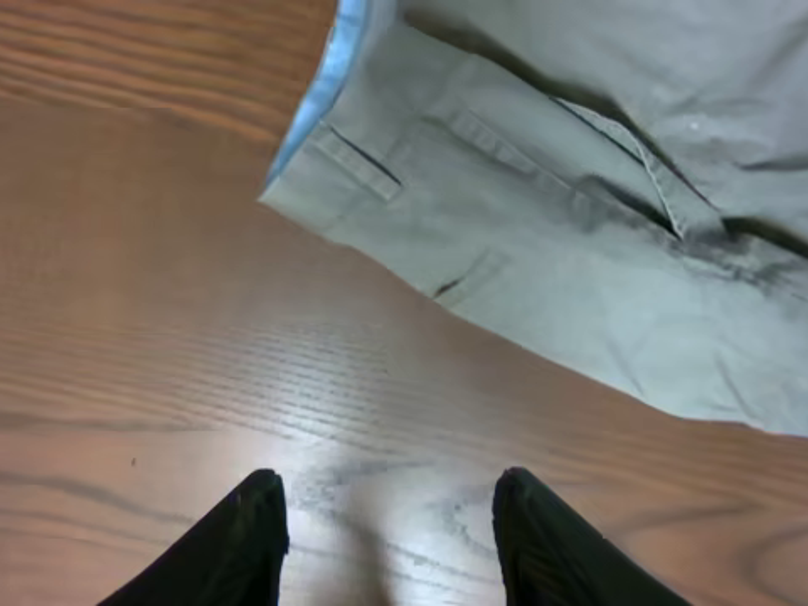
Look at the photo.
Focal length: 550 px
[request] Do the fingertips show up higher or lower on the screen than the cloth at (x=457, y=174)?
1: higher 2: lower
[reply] 2: lower
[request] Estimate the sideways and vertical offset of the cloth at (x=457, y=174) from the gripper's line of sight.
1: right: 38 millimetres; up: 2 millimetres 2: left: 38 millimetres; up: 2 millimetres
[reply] 1: right: 38 millimetres; up: 2 millimetres
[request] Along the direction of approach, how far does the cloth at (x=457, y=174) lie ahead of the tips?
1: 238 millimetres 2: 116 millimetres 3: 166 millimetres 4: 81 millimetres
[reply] 1: 238 millimetres
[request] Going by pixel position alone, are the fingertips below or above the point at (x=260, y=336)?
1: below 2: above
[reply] 1: below
